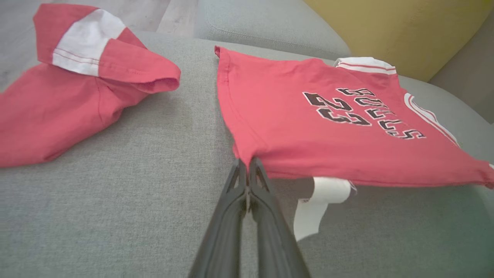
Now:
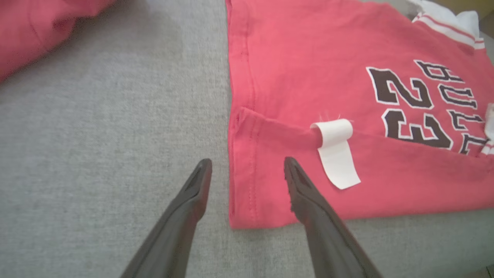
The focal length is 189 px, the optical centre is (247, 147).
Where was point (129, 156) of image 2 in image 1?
[156, 197]
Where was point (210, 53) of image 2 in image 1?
[211, 126]
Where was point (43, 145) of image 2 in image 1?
[99, 190]
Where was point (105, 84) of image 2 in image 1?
[141, 149]
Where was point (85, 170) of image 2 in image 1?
[127, 207]
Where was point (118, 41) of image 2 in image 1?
[149, 120]
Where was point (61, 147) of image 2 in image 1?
[111, 191]
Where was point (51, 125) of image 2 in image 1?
[104, 177]
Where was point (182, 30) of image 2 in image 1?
[192, 111]
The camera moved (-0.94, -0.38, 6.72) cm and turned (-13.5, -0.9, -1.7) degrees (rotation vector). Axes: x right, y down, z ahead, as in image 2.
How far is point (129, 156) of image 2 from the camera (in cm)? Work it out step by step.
In image 1: (156, 197)
Lens distortion: small
Without the rotation = (156, 197) rotated by (13.5, 0.9, 1.7) degrees = (162, 149)
Disparity in x = 162 - 129 = 33 px
Pixels from centre = 162 - 247 = -85 px
Depth = (focal length · move right - pixels from centre · move ahead) / disparity = (189 · (-0.94) - (-85) · 6.72) / 33 = (-177.66 - (-571.2)) / 33 = 393.54 / 33 = 11.9 cm
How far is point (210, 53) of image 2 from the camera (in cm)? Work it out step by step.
In image 1: (211, 126)
Lens distortion: small
Without the rotation = (211, 126) rotated by (13.5, 0.9, 1.7) degrees = (213, 78)
Disparity in y = 78 - 53 = 25 px
Pixels from centre = 78 - 147 = -69 px
Depth = (focal length · move down - pixels from centre · move ahead) / disparity = (189 · (-0.38) - (-69) · 6.72) / 25 = (-71.82 - (-463.68)) / 25 = 391.86 / 25 = 15.7 cm
